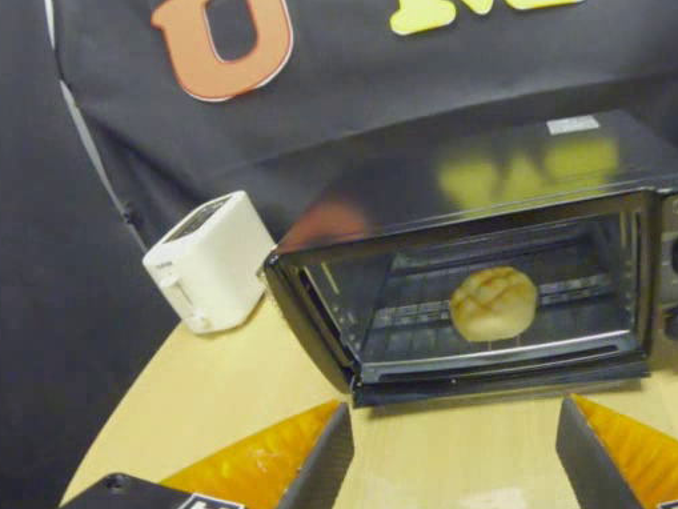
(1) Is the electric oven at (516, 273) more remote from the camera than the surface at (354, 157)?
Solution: no
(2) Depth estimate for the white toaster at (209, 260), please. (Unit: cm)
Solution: About 58.2 centimeters.
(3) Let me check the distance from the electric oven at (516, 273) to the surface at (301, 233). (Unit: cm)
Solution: The distance is about 19.7 centimeters.
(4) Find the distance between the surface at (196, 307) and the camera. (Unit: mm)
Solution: Roughly 603 millimeters from the viewpoint.
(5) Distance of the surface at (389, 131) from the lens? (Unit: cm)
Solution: Somewhere near 73.5 centimeters.
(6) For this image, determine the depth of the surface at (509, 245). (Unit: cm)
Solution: 48.8 centimeters or so.
